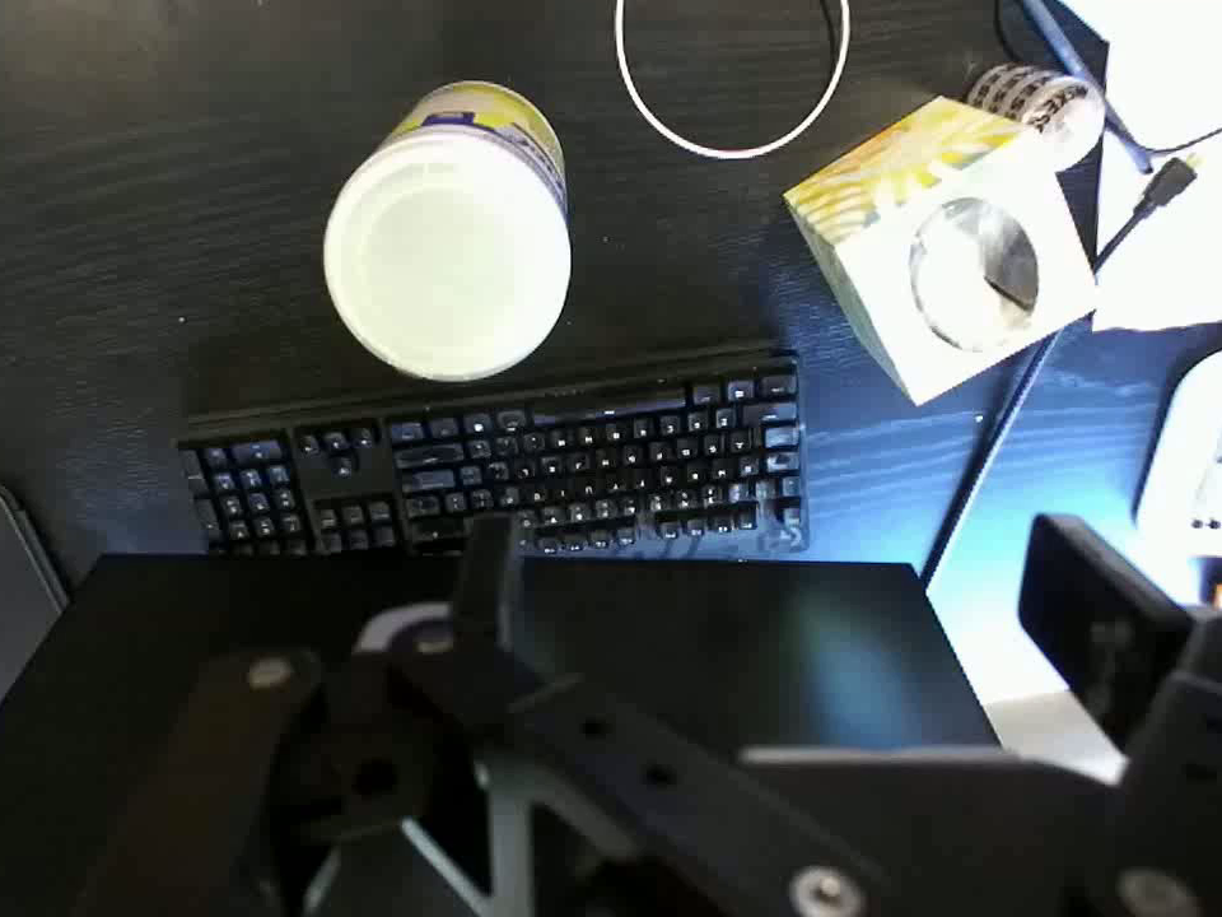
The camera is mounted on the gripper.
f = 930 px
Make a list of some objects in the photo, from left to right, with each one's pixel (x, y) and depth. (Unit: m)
1. white lidded container: [447, 251], 0.403 m
2. black keyboard: [699, 455], 0.648 m
3. yellow white box: [947, 241], 0.512 m
4. tape roll: [1067, 111], 0.511 m
5. black cable: [1176, 175], 0.606 m

